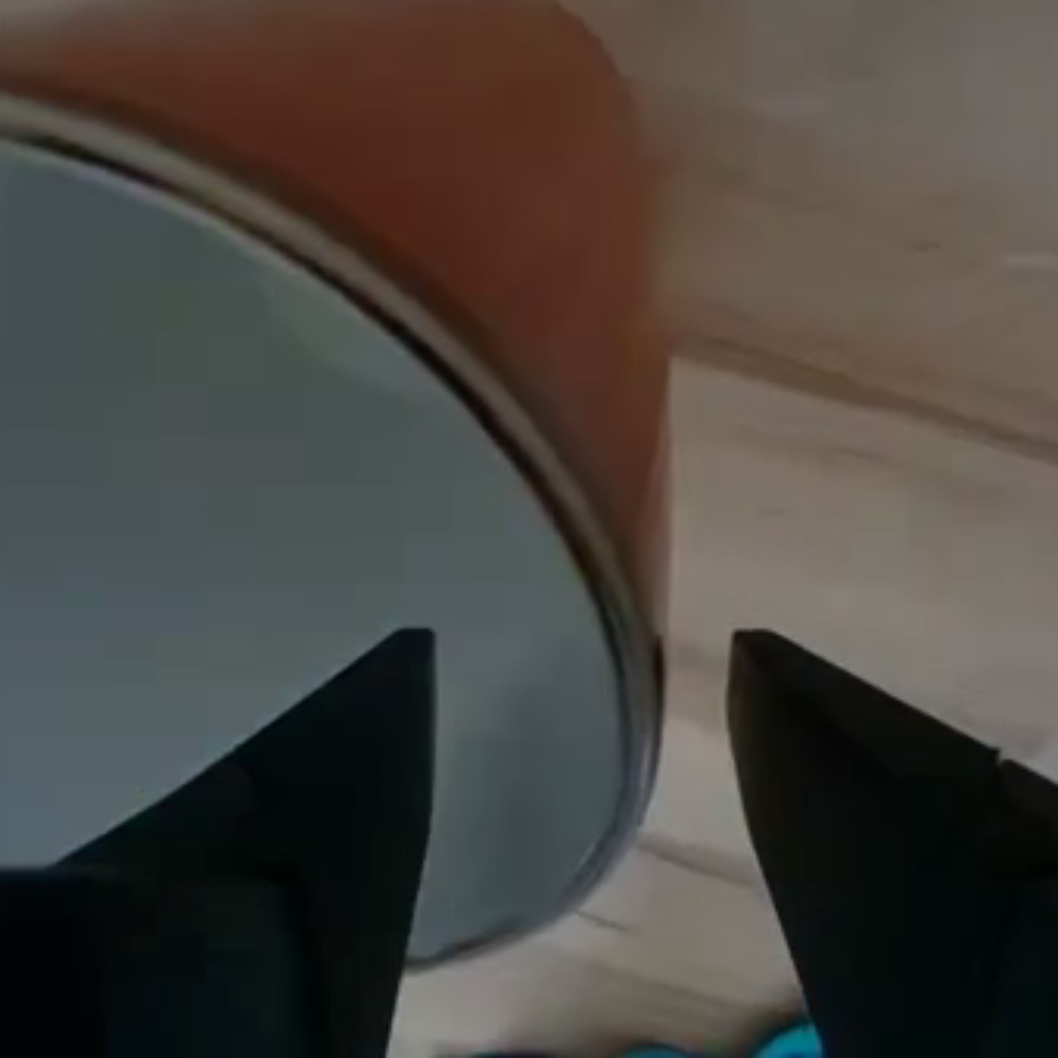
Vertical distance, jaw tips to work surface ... 9.1 centimetres
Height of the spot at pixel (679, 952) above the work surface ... 0.0 centimetres
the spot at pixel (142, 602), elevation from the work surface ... 8.1 centimetres
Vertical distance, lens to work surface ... 16.9 centimetres
